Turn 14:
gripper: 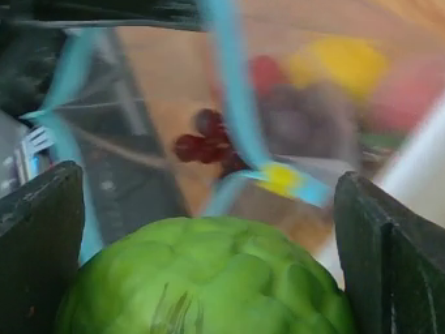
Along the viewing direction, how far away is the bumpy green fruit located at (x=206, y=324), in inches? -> 3.8 in
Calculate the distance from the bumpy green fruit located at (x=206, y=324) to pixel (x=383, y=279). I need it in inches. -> 1.2 in
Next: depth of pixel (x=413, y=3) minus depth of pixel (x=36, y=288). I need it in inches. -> 13.7 in
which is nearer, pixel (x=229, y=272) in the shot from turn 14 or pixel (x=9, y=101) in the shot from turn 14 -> pixel (x=229, y=272) in the shot from turn 14
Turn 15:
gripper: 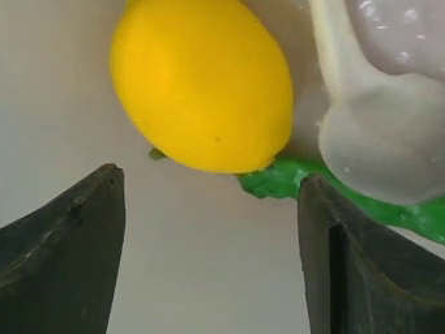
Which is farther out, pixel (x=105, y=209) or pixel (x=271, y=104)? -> pixel (x=271, y=104)
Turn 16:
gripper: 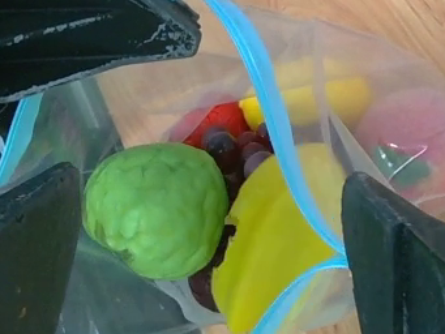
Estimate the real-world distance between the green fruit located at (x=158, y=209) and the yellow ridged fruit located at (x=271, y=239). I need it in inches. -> 2.2 in
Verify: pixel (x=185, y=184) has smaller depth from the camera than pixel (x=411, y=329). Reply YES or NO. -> NO
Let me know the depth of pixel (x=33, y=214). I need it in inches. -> 4.6 in
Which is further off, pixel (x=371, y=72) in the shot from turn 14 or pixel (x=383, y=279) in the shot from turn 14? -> pixel (x=371, y=72) in the shot from turn 14
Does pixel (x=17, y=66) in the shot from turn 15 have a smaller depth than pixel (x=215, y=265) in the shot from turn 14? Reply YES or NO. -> NO
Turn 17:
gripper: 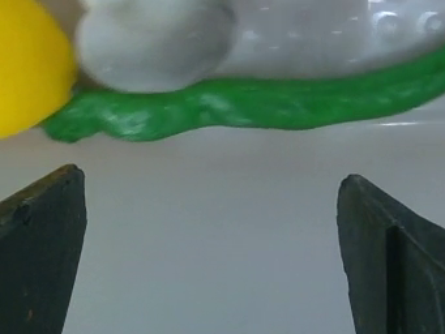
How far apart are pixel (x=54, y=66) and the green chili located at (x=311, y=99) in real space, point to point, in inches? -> 4.0 in
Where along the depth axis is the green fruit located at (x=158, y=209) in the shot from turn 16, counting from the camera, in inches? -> 10.6 in
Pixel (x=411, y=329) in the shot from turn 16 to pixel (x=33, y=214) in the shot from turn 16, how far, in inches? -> 3.0 in
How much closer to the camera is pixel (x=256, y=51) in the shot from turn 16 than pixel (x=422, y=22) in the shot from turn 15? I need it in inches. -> 1.7 in
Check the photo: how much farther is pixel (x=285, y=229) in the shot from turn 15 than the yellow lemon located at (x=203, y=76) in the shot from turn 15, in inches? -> 3.3 in
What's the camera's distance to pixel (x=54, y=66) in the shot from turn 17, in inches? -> 8.2 in
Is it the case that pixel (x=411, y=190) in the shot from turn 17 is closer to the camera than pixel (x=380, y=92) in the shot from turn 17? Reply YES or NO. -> NO
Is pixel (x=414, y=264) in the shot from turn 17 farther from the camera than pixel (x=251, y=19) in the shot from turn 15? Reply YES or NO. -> NO
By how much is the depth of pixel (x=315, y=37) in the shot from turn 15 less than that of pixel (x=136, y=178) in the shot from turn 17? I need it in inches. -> 1.6 in
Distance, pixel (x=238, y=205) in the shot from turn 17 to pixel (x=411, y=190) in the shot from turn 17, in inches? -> 3.3 in
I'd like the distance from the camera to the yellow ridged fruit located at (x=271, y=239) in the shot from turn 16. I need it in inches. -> 10.6 in
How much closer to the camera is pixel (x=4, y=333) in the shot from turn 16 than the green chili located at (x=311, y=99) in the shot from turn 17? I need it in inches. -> 4.6 in
